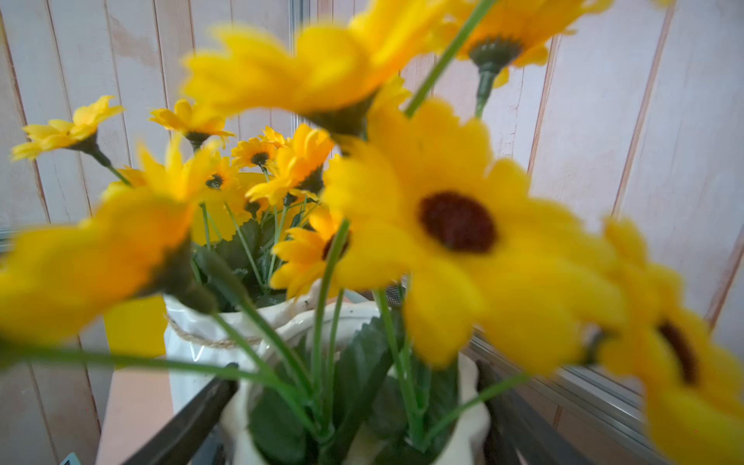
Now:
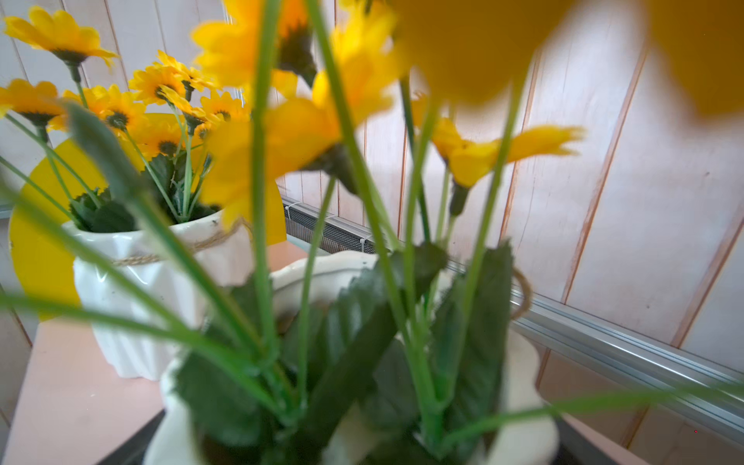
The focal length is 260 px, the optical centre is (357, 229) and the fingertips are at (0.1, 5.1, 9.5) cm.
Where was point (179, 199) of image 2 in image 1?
[264, 264]
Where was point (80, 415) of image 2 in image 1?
out of view
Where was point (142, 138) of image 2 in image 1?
[232, 198]
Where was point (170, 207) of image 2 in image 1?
[255, 273]
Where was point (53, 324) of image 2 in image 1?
[127, 372]
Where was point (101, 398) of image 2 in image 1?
out of view
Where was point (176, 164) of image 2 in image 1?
[262, 228]
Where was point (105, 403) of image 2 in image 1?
out of view
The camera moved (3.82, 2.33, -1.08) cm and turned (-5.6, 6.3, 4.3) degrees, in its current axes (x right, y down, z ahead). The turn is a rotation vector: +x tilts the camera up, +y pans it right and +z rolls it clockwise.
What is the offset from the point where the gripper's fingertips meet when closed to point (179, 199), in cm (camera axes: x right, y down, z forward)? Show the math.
In image 1: (264, 264)
Lens distortion: small
Without the rotation = (264, 264) rotated by (5.6, -6.3, -4.3) degrees = (234, 248)
Disparity in x = 234 - 179 = 55 px
Pixels from centre = 234 - 357 = -123 px
Depth = (focal length * move right - pixels from centre * move ahead) / disparity = (260 * 3.82 - (-123) * (-1.08)) / 55 = (993.2 - 132.84) / 55 = 860.36 / 55 = 15.6 cm
Right of the camera = (x - centre x) * depth / focal length = (179 - 357) * 15.6 / 260 = -10.7 cm
Down from the camera = (y - centre y) * depth / focal length = (199 - 229) * 15.6 / 260 = -1.8 cm
Offset = (right, down, depth) - fingertips = (-10.7, -1.8, 15.6) - (0.1, 5.1, 9.5) = (-10.8, -6.9, 6.1) cm
Between the fingers? no
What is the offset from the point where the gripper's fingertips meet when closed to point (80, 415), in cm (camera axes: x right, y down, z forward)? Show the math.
In image 1: out of view, so can't triangulate
Depth by eye: about 13.3 cm
Right of the camera: about -14.2 cm
Down from the camera: about 8.9 cm
Offset = (right, down, depth) - fingertips = (-14.2, 8.9, 13.3) - (0.1, 5.1, 9.5) = (-14.3, 3.8, 3.8) cm
Between the fingers? no
